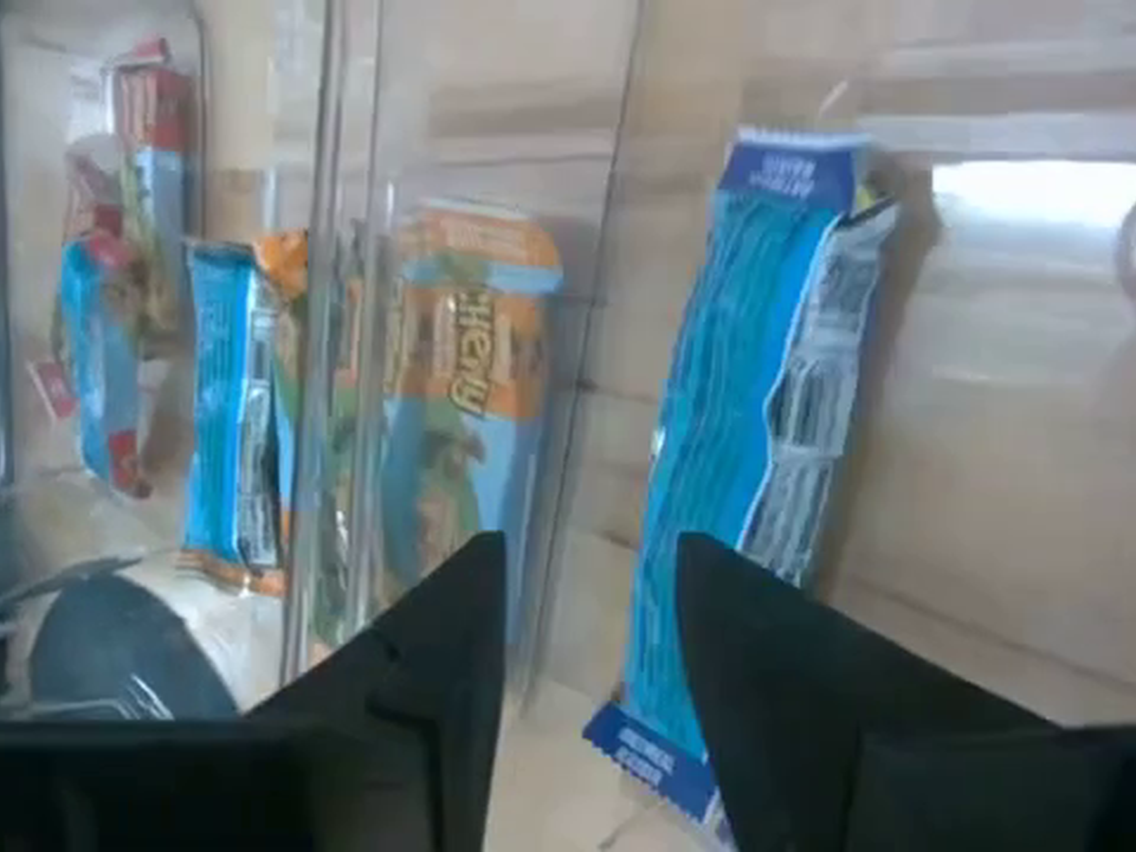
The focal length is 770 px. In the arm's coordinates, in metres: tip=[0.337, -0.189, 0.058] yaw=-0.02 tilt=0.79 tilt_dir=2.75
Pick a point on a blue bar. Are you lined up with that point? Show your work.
Blue bar: at (753, 450)
Spot straight below the gripper: (739, 514)
Gap right in the image ≈ 0.002 m
Gap up in the image ≈ 0.012 m
Image right, in the arm's axes = (cos(yaw), sin(yaw)) = (cos(-0.02), sin(-0.02)) = (1.000, -0.020)
Image up, in the arm's axes = (-sin(yaw), cos(yaw)) = (0.020, 1.000)
Move = gap right × image right + gap up × image up = 0.002 × (1.000, -0.020) + 0.012 × (0.020, 1.000) = (0.002, 0.012) m
Goal = tip + move = (0.337, -0.189) + (0.002, 0.012) = (0.339, -0.177) m
Distance to move = √(0.002² + 0.012²) = 0.012 m
Lined up (within 0.02 m)? 0.012 < 0.02, so yes
